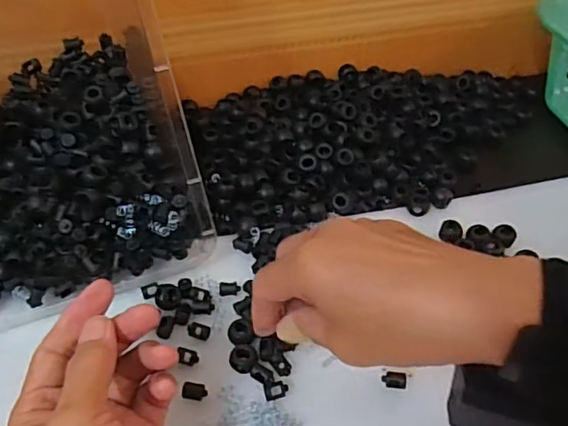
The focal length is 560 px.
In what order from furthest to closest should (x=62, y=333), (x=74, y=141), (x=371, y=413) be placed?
(x=74, y=141)
(x=371, y=413)
(x=62, y=333)

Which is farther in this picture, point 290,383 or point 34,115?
point 34,115

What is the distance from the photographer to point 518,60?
57.8 centimetres

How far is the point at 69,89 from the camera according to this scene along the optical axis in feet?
1.354

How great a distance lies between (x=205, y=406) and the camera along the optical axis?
1.092 feet

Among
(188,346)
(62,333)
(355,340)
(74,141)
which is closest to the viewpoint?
(355,340)

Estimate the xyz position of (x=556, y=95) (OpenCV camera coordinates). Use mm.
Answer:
(257, -111, 524)

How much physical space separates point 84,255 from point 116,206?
4.0 centimetres

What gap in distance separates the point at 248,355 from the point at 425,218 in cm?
18.2

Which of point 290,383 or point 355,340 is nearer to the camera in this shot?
point 355,340

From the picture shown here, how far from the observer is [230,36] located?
48.6 cm

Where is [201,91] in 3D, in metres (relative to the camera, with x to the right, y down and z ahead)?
(-0.074, -0.111, 0.504)

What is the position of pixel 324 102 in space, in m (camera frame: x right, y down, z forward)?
(0.037, -0.101, 0.506)

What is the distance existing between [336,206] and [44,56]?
259 mm

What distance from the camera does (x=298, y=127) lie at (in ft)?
1.576

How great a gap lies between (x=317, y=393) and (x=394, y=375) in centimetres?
4.8

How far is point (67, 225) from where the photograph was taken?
0.373m

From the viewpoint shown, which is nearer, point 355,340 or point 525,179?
point 355,340

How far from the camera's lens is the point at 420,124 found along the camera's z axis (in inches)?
19.43

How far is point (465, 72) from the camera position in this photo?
1.898ft

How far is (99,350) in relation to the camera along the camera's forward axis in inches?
10.46

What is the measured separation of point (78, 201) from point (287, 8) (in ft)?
0.833

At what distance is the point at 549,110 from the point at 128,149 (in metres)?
0.400
